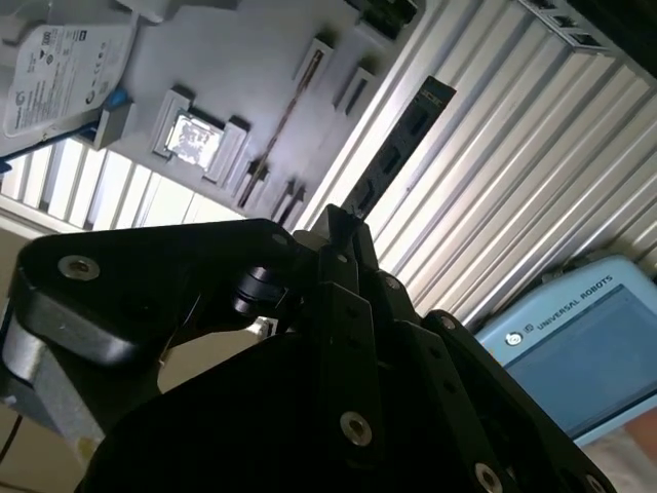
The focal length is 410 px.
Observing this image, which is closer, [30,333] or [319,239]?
[30,333]

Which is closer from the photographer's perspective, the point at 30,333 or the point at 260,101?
the point at 30,333

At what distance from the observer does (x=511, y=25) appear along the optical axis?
0.29 meters

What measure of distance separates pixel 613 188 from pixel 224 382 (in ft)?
1.30

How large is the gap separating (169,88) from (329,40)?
0.409ft

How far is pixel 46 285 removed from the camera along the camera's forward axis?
65mm

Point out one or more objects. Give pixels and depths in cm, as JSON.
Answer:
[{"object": "ram", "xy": [395, 154], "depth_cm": 14.0}, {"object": "slatted table", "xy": [513, 175], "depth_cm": 34.7}]

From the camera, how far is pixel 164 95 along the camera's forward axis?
30.7cm

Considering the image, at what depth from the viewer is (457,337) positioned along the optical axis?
11.1 centimetres

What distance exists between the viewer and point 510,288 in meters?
0.40

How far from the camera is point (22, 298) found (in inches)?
2.59

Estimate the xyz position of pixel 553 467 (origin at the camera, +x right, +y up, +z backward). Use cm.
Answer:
(4.3, -4.2, -7.7)

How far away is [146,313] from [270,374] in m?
0.03

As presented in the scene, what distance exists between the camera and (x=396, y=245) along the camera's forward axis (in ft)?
1.25

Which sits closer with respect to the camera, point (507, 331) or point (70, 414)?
point (70, 414)

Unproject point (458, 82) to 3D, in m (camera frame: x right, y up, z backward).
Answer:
(0.100, 0.125, -0.310)

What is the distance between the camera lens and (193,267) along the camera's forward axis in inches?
3.39

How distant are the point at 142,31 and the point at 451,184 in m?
0.27
